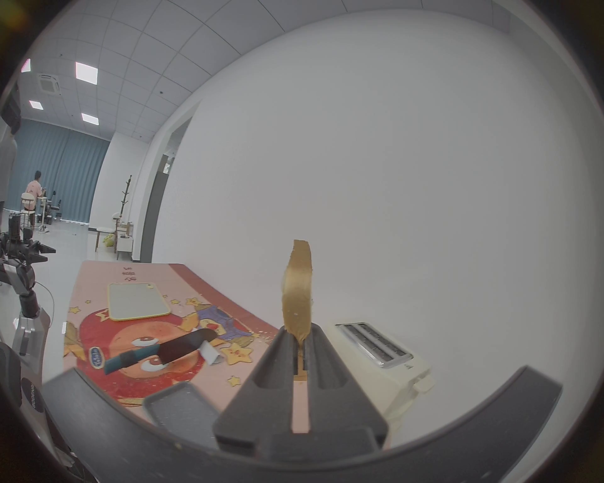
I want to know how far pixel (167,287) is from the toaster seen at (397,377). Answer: The distance from pixel (167,287) to the toaster seen at (397,377) is 80.9 cm.
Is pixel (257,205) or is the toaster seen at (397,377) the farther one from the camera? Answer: Between pixel (257,205) and the toaster seen at (397,377), the object deeper in the scene is pixel (257,205).
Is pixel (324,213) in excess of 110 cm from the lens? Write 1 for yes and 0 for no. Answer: 0
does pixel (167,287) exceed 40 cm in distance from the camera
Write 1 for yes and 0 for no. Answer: 1
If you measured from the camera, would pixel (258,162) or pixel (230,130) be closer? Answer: Between pixel (258,162) and pixel (230,130), the one that comes first in depth is pixel (258,162).
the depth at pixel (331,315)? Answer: The camera's distance to pixel (331,315) comes out to 44.9 cm.
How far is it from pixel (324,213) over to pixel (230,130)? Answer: distance from pixel (324,213) to pixel (230,130) is roughly 83.6 cm
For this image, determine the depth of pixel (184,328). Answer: The range from the camera to pixel (184,328) is 37.6 cm.
